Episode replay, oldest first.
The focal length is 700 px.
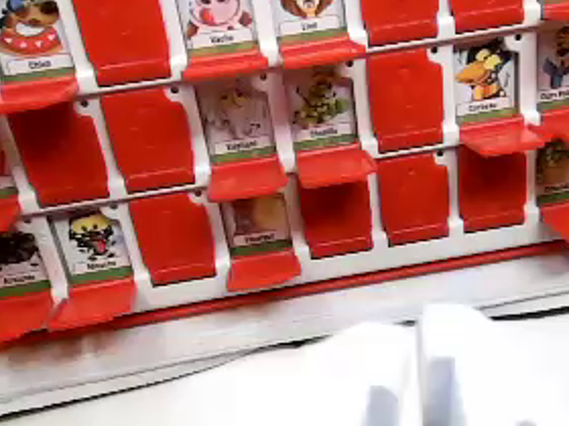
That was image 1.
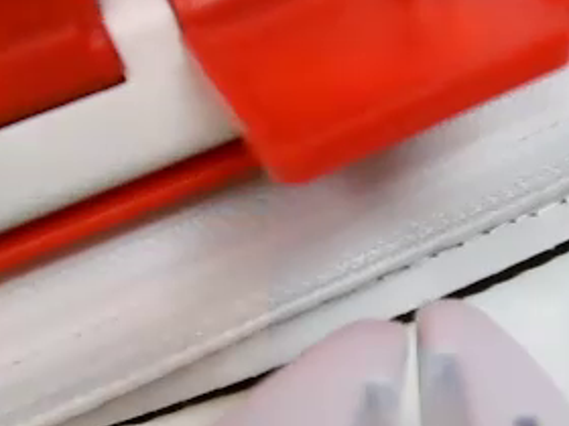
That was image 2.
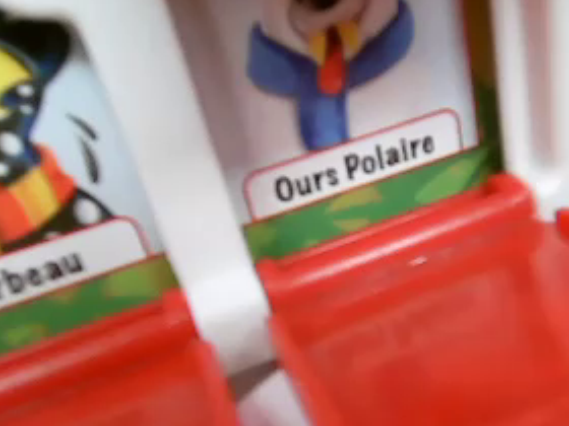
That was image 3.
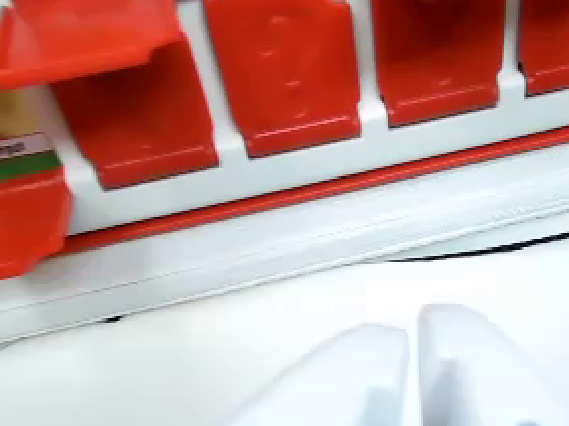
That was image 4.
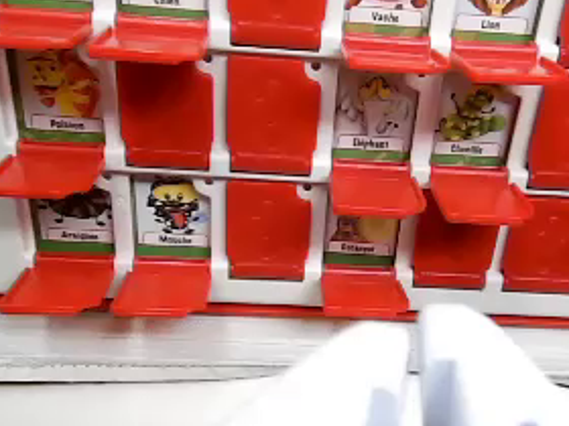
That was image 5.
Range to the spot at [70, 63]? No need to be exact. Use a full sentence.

From the look of it, the spot at [70, 63] is 22 centimetres from the camera.

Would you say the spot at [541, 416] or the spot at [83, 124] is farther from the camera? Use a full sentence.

Between the spot at [541, 416] and the spot at [83, 124], the one lying at greater depth is the spot at [83, 124].

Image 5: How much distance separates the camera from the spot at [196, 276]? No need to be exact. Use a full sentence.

Looking through the camera, the spot at [196, 276] is about 24 centimetres away.

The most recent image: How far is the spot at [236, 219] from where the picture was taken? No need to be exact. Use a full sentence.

The spot at [236, 219] is at a depth of 23 centimetres.

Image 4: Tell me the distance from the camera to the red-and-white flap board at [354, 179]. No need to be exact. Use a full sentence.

The camera is separated from the red-and-white flap board at [354, 179] by 17 centimetres.

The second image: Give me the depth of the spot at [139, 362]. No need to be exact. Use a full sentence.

The range from the camera to the spot at [139, 362] is 8 centimetres.

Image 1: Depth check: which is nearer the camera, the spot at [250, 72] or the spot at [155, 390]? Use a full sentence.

Between the spot at [250, 72] and the spot at [155, 390], the lens is nearest to the spot at [250, 72].

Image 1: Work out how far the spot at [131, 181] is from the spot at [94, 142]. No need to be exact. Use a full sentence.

The estimated distance from the spot at [94, 142] to the spot at [131, 181] is 2 centimetres.

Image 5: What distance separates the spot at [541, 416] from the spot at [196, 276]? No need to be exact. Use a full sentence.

The actual distance between the spot at [541, 416] and the spot at [196, 276] is close to 17 centimetres.

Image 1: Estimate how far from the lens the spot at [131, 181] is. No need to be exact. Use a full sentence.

From the lens, the spot at [131, 181] is about 27 centimetres away.

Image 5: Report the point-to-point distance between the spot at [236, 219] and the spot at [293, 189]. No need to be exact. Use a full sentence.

The straight-line distance between the spot at [236, 219] and the spot at [293, 189] is 2 centimetres.

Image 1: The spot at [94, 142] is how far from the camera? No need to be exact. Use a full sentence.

In camera coordinates, the spot at [94, 142] has a depth of 26 centimetres.

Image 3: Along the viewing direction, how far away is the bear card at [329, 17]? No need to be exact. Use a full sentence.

The camera sees the bear card at [329, 17] at a depth of 6 centimetres.

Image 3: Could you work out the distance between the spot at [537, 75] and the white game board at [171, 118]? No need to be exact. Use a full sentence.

The white game board at [171, 118] lies at a distance from the spot at [537, 75] of about 3 centimetres.

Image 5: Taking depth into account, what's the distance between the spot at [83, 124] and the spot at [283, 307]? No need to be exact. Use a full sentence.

As the crow flies, the spot at [83, 124] to the spot at [283, 307] is 9 centimetres.

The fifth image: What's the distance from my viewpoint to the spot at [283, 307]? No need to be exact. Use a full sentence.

Measured from the camera, the spot at [283, 307] is 25 centimetres away.

